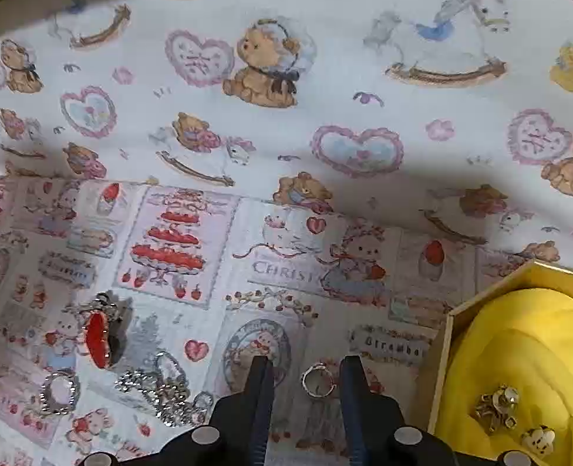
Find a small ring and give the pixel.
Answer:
(318,381)

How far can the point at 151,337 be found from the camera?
14.9 centimetres

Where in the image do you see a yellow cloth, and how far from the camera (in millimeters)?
(569,348), 114 millimeters

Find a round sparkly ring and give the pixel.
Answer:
[59,392]

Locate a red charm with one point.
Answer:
(97, 337)

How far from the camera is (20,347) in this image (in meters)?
0.14

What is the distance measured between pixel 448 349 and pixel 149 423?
119mm

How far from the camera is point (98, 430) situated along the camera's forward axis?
12.2 centimetres

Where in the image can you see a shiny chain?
(165,389)

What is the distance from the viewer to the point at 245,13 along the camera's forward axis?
0.344 ft

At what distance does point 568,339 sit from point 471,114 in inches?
4.08

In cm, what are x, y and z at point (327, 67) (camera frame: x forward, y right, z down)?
(11.6, 1.4, -5.8)

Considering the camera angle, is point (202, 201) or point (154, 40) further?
point (202, 201)

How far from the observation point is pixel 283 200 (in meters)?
0.18

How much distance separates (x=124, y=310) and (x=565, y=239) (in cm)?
22.3

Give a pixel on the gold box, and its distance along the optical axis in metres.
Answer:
(447, 348), 0.104 metres

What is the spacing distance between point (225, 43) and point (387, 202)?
99 mm

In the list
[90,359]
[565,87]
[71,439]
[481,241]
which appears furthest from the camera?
[481,241]

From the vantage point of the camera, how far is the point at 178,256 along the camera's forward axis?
0.17 meters

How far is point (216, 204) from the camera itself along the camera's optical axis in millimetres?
180

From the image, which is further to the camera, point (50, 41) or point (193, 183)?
point (193, 183)

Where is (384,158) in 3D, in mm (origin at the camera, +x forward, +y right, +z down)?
(143, 40, -31)

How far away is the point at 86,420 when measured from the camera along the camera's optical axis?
12.5 cm
